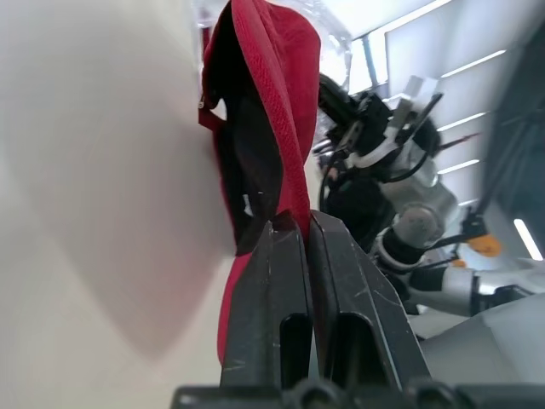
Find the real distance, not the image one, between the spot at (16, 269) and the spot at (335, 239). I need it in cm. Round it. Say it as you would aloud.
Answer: Ten centimetres.
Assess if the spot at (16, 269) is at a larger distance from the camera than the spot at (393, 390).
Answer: Yes.
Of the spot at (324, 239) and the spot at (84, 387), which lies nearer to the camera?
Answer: The spot at (324, 239).
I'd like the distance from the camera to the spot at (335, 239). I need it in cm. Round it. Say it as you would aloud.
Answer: Eight centimetres.
